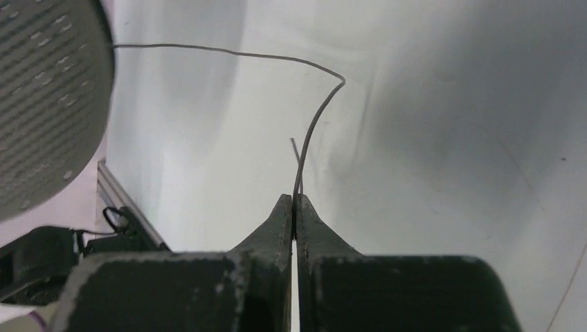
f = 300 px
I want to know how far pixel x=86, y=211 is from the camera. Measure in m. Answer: It's about 0.67 m away.
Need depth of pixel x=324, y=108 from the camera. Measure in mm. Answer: I'd estimate 192 mm.
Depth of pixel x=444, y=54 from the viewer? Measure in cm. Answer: 14 cm, roughly.
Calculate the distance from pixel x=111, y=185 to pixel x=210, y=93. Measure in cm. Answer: That's roughly 41 cm.
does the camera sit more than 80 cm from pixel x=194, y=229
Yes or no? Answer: No
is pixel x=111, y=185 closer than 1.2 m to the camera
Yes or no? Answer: Yes
